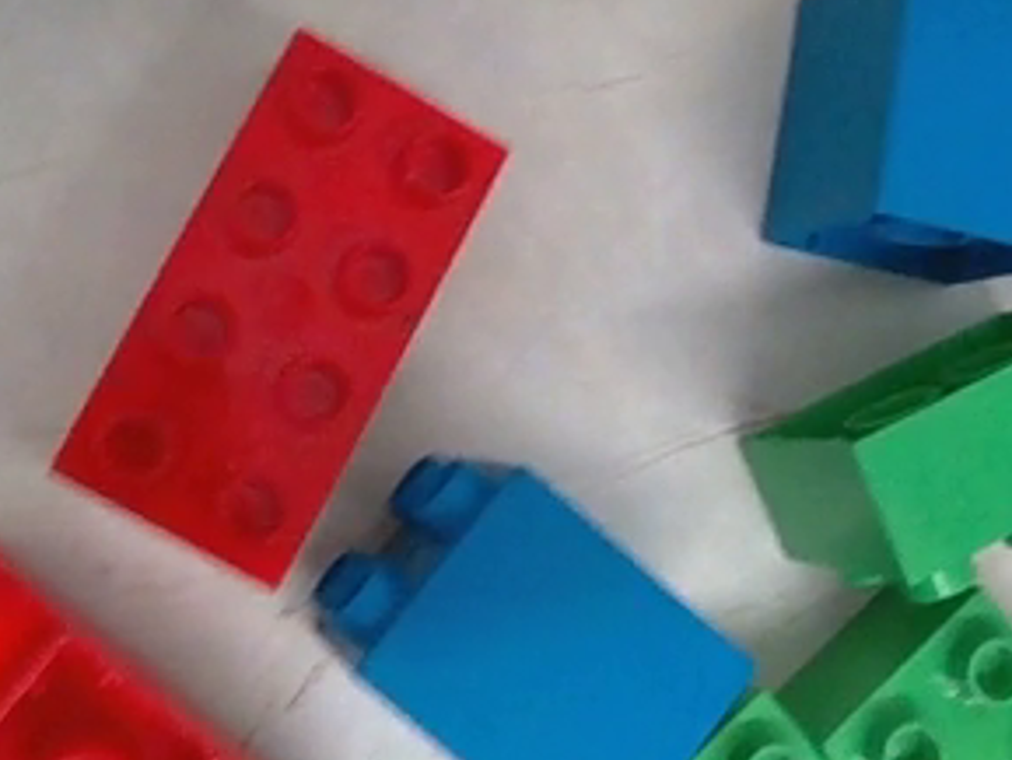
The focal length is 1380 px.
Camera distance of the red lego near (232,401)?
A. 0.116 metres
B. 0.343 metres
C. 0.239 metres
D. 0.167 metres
D. 0.167 metres
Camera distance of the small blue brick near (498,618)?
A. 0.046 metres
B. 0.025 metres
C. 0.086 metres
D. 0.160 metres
D. 0.160 metres
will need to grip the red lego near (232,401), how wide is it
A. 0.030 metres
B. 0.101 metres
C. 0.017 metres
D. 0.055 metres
A. 0.030 metres
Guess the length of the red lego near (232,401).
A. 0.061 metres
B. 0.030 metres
A. 0.061 metres
